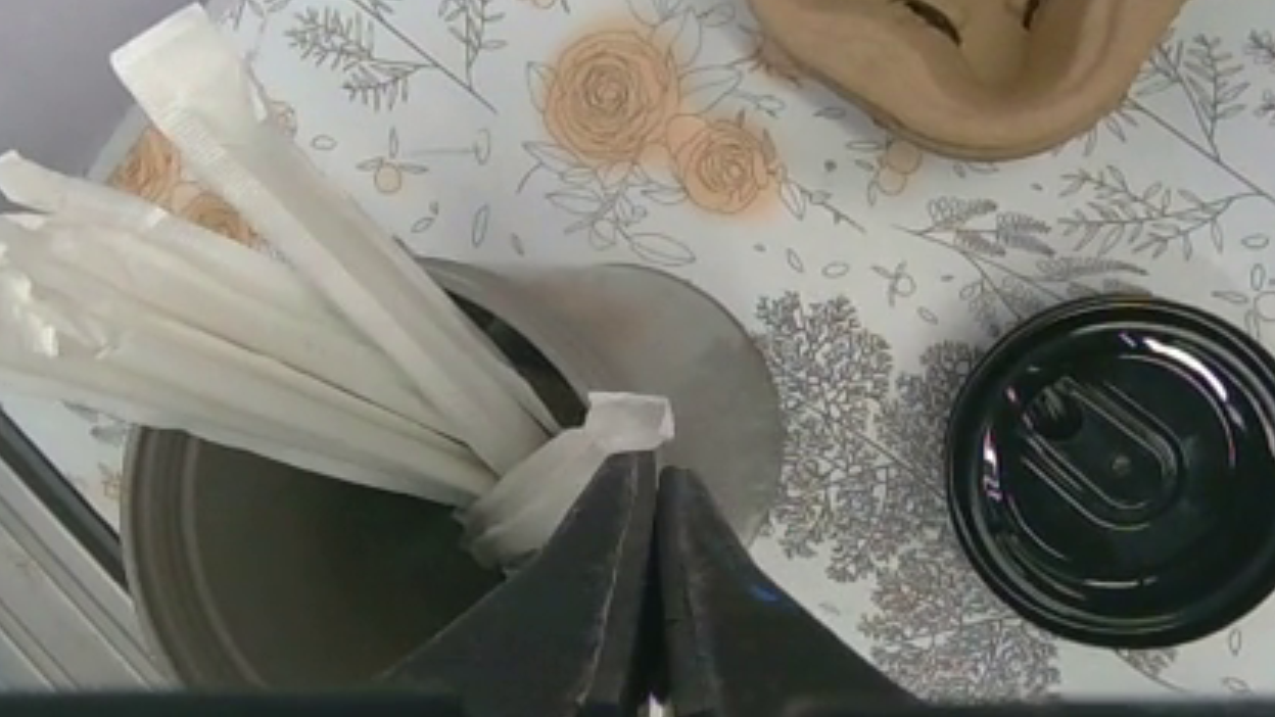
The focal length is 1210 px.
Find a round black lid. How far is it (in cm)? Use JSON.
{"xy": [1129, 442], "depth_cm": 31.2}
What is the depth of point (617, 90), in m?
0.364
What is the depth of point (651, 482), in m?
0.137
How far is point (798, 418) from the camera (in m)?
0.355
